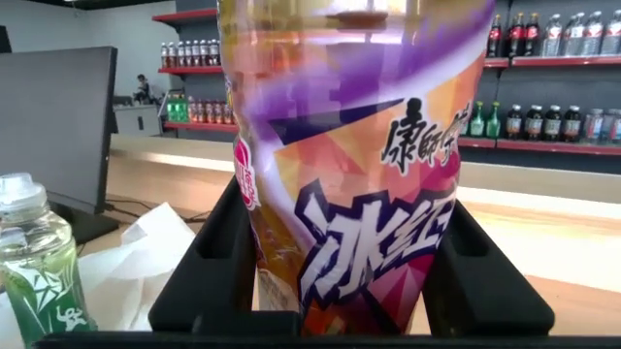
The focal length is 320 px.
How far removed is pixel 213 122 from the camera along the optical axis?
221.4cm

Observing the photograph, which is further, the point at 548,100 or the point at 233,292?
the point at 548,100

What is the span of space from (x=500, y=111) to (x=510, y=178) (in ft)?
5.260

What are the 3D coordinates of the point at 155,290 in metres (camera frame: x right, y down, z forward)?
(-0.231, 0.171, 0.478)

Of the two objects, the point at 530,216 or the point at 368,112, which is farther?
the point at 530,216

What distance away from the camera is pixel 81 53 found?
21.82 inches

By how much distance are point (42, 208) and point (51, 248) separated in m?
0.042

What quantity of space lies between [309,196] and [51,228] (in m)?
0.375

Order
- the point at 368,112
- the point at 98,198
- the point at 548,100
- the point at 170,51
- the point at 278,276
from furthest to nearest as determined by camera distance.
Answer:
the point at 170,51 → the point at 548,100 → the point at 98,198 → the point at 278,276 → the point at 368,112

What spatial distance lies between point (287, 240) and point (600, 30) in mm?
1992

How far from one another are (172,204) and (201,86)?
1.880 m

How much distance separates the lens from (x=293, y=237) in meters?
0.076

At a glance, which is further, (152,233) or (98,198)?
(98,198)

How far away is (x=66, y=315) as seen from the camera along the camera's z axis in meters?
0.346

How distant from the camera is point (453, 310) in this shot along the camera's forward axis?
7.2 cm

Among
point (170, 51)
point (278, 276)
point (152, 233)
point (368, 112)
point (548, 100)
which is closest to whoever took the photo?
point (368, 112)

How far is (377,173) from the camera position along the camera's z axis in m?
0.066

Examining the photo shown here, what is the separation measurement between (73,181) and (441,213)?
0.664 meters

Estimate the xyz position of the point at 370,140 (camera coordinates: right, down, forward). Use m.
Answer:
(0.012, -0.007, 0.063)

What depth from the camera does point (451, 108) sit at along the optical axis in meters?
0.064

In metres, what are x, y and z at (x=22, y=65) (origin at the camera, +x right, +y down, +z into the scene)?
(-0.582, -0.226, 0.646)

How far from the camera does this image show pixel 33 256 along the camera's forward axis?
0.314 meters

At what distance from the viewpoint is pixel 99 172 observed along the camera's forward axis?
1.737ft
